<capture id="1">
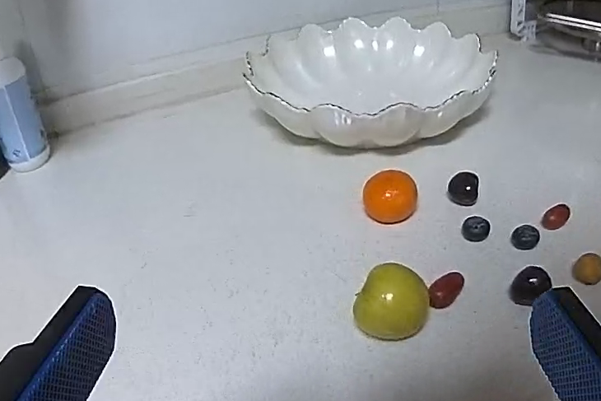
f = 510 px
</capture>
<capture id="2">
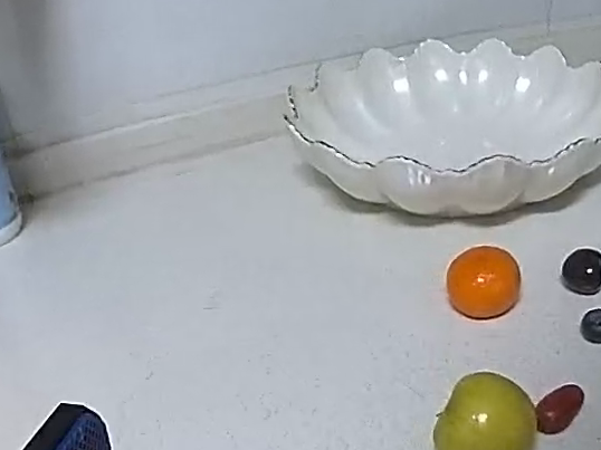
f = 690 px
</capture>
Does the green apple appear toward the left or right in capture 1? right
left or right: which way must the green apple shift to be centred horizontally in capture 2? left
